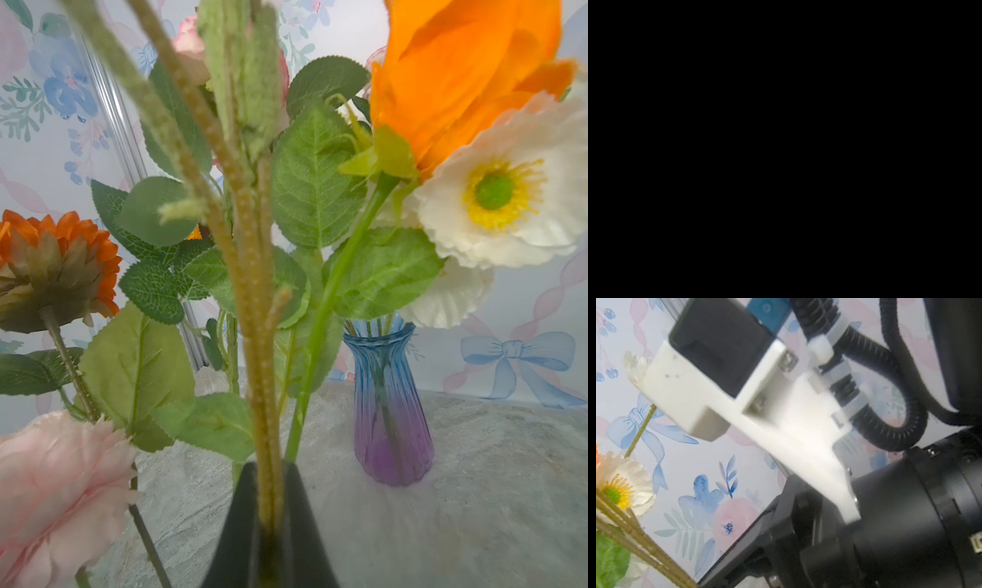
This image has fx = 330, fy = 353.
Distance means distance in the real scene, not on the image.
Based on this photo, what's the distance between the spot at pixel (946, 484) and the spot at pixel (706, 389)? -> roughly 9.2 cm
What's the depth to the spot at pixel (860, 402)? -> roughly 12.9 cm
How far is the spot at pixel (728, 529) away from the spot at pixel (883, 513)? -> roughly 72.2 cm
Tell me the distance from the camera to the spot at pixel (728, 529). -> roughly 79.9 cm
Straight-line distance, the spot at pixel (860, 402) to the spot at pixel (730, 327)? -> roughly 5.2 cm
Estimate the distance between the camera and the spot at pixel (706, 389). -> roughly 12.0 cm
